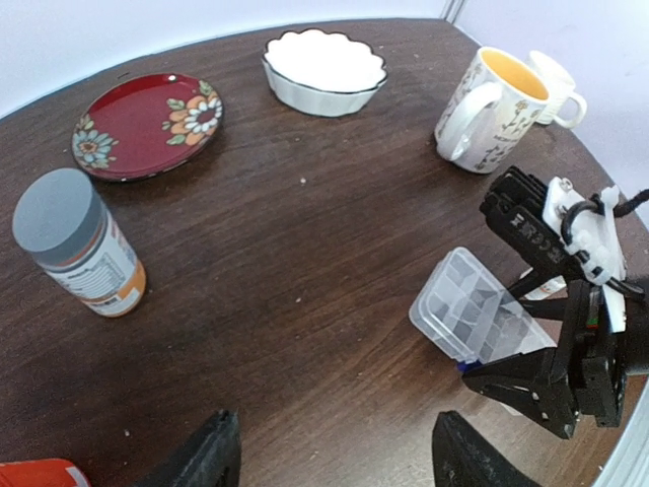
1. When a scanner sweeps this picture from top to bottom, does it reach the grey cap at (x=59, y=210) later than the lid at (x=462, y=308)?
no
2. To drag the lid away from the centre of the photo, which way should it be pulled, left or right?
right
3. Which side of the grey cap at (x=59, y=210), right or left as the camera sees it, would you poke so that it slides closer to the lid?
left
4. If I slice the image with a vertical cut through the gripper, which piece, left or right, would contain the grey cap at (x=59, y=210)?
left
5. Would a camera move just long enough to touch the grey cap at (x=59, y=210) be too short to touch the lid?
yes
